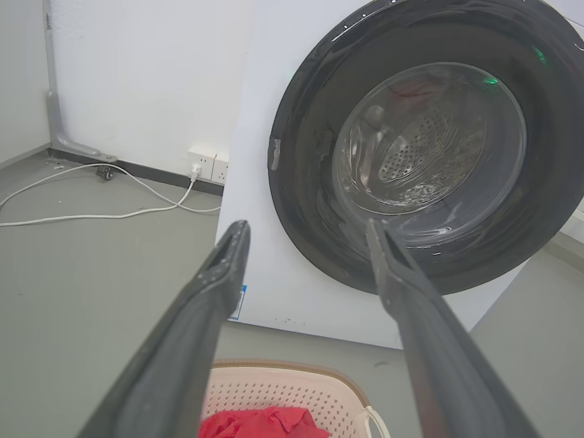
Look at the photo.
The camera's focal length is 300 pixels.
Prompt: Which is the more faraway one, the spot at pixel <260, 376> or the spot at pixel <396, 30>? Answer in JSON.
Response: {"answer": "spot at pixel <260, 376>"}

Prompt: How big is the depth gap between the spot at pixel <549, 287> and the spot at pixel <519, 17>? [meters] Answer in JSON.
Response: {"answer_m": 0.868}

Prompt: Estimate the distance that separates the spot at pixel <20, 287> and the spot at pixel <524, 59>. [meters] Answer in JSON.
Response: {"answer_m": 1.048}

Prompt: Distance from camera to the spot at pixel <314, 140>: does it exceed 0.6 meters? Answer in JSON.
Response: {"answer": false}

